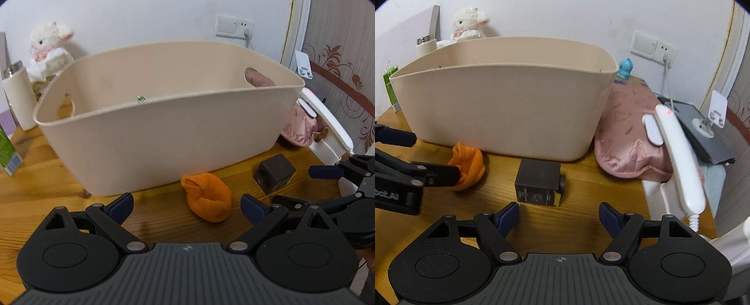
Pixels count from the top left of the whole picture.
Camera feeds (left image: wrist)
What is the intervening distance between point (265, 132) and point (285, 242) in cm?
15.6

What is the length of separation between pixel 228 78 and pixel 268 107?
19.4 cm

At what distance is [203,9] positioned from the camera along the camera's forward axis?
0.466 m

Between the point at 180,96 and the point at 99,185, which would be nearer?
the point at 180,96

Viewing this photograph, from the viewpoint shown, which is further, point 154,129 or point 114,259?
point 154,129

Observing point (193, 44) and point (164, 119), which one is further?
point (193, 44)

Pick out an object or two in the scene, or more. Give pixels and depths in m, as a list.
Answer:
- orange cloth (207,197): 0.180 m

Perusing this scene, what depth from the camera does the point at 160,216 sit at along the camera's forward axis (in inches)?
6.95

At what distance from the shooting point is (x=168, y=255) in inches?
2.14

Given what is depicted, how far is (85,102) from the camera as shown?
24.6 cm

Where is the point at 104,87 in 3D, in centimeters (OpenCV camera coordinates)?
(-14.3, -11.2, 26.1)

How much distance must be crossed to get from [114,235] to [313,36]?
0.968 meters

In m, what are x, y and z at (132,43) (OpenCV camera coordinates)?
(-0.190, -0.367, 0.488)

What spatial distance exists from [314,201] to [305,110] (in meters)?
0.147

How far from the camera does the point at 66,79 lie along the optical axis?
0.184m

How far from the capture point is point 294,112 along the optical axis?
23.9 centimetres

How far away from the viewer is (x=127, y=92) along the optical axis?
0.287 m

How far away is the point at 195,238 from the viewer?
0.162 meters
